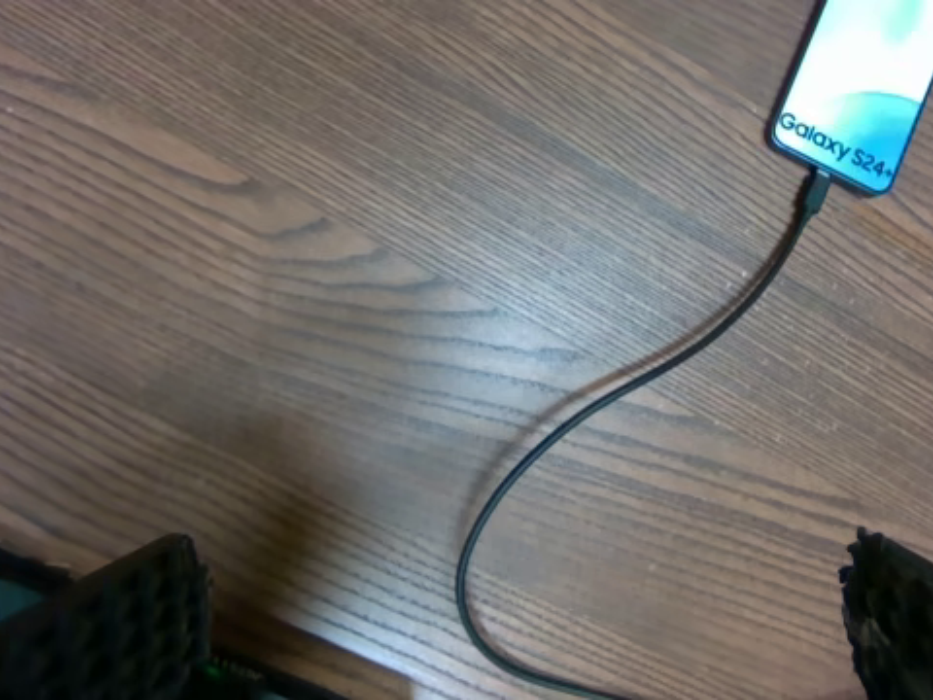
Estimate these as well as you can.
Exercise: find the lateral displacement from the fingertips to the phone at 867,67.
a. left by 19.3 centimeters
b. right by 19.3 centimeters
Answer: b
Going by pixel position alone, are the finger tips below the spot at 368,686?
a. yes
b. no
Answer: b
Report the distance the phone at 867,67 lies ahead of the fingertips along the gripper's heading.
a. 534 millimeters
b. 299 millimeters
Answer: b
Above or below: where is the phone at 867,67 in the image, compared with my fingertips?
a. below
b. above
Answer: b
